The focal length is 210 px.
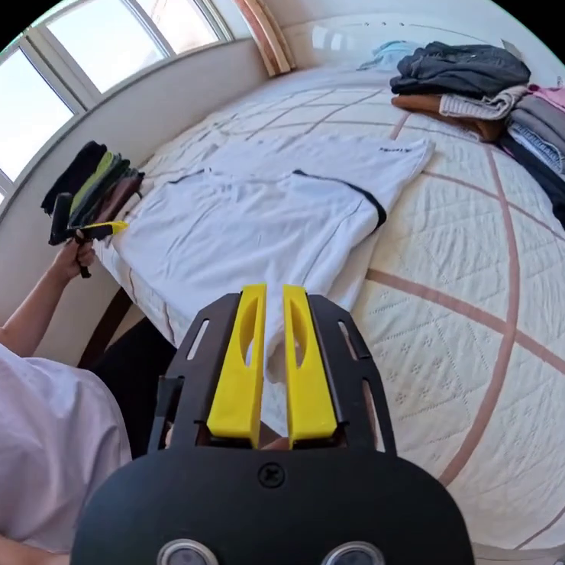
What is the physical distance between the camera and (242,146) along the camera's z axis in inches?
19.86

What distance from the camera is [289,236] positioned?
9.02 inches

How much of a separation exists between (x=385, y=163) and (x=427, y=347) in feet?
0.91

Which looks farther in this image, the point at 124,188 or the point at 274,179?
the point at 124,188

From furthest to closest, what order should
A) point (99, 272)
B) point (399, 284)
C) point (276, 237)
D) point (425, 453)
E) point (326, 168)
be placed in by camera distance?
1. point (99, 272)
2. point (326, 168)
3. point (276, 237)
4. point (399, 284)
5. point (425, 453)

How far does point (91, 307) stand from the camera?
112.4 cm

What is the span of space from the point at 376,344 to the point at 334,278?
2.65 inches

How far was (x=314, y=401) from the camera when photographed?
0.206 feet

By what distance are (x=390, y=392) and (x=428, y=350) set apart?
0.149 ft

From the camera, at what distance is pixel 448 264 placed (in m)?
0.17

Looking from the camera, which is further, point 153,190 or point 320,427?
point 153,190

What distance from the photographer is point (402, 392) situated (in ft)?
0.45

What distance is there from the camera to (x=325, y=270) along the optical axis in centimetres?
18.8

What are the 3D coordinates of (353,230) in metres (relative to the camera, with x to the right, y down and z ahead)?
(0.065, -0.049, 0.193)

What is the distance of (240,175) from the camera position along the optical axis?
395 mm

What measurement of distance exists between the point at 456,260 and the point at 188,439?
9.58 inches

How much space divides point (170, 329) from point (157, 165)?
2.832ft

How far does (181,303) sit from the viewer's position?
9.99 inches

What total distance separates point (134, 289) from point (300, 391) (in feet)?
1.53

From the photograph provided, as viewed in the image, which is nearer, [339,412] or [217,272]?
[339,412]

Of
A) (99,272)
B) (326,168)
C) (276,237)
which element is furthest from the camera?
(99,272)

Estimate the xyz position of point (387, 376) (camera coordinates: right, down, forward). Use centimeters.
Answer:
(8.4, 7.1, 14.7)

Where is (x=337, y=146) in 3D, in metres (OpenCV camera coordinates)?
(0.103, -0.255, 0.355)
